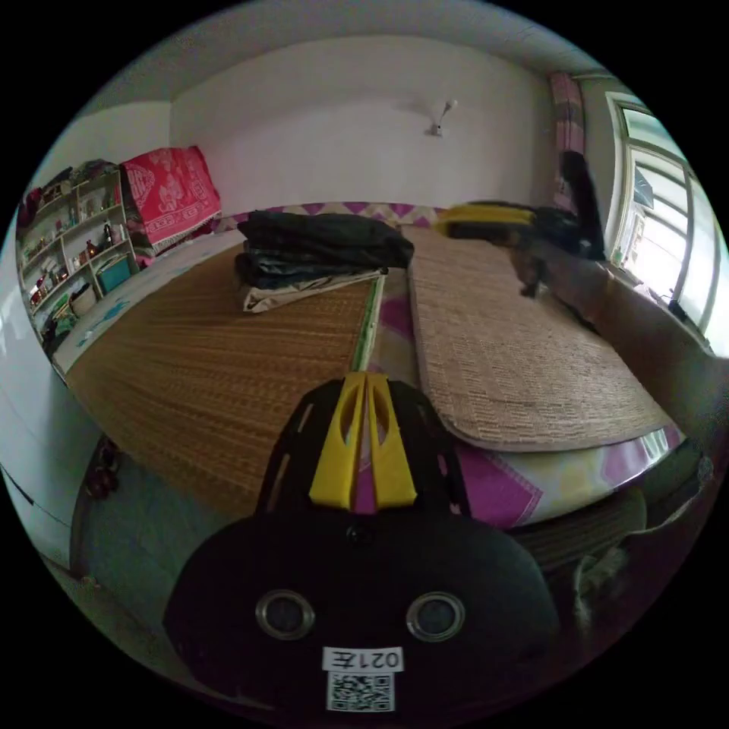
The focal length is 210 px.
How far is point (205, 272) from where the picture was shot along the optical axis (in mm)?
839

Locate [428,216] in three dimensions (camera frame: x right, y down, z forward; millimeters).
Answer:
(609, -1598, 1851)

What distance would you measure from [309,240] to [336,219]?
0.108m

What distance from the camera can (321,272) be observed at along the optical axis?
58.8 cm

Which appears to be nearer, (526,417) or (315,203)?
(526,417)

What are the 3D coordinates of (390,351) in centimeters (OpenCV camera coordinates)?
(4.4, -3.9, 45.5)

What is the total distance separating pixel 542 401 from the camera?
36.1 cm

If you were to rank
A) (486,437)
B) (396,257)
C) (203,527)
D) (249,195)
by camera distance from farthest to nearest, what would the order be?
(249,195) > (396,257) > (486,437) > (203,527)

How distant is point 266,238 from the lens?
48.3 centimetres

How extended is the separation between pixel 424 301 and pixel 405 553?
25.30 inches

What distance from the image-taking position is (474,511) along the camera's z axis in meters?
0.236

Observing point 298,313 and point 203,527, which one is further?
point 298,313

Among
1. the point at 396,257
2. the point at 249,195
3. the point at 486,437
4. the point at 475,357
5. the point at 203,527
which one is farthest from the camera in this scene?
the point at 249,195

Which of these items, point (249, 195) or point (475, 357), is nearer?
point (475, 357)

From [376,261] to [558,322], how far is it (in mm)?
727

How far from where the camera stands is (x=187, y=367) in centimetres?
37.1

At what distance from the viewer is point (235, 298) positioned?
59.4cm

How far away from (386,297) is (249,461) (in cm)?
55.6

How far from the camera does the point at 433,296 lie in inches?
25.28

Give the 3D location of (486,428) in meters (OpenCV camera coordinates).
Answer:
(0.190, 0.095, 0.314)

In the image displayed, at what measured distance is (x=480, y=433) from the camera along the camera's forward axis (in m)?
0.307

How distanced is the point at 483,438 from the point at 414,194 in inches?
93.05

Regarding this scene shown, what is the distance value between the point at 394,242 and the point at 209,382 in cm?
64.8
